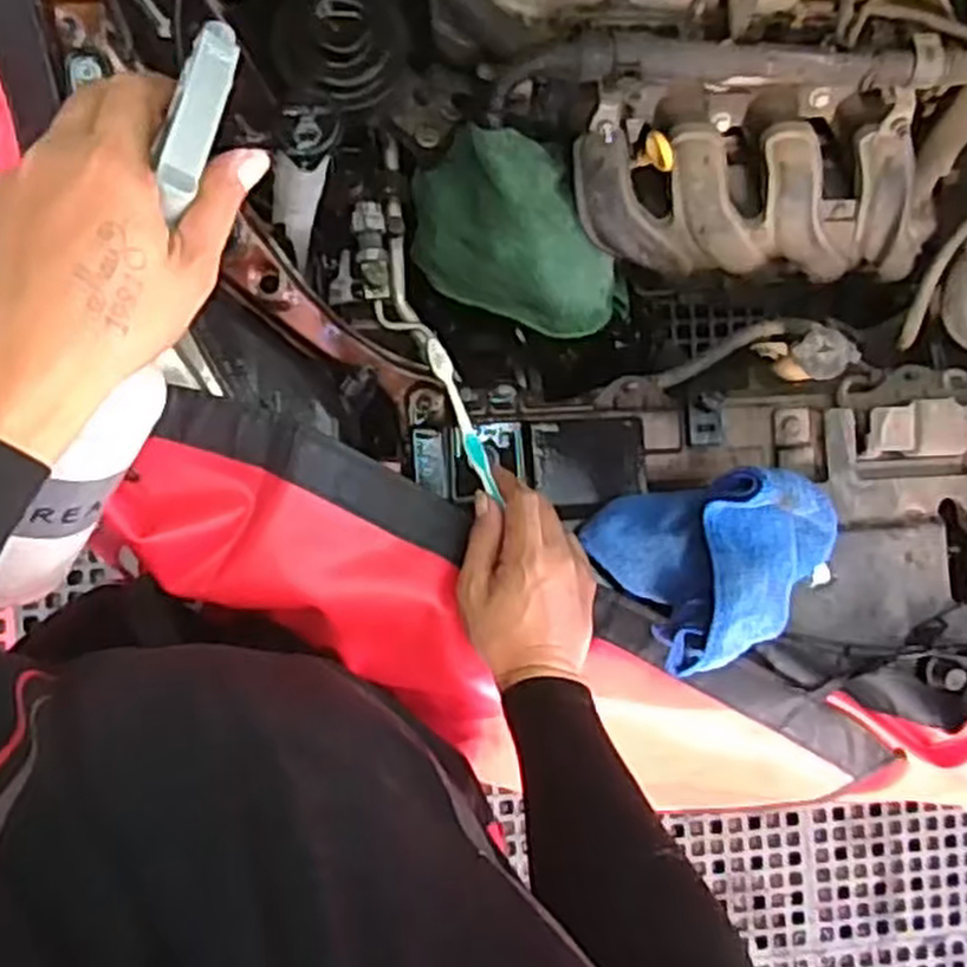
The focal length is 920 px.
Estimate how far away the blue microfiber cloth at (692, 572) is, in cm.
66.4
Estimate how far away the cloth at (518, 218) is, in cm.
79.2
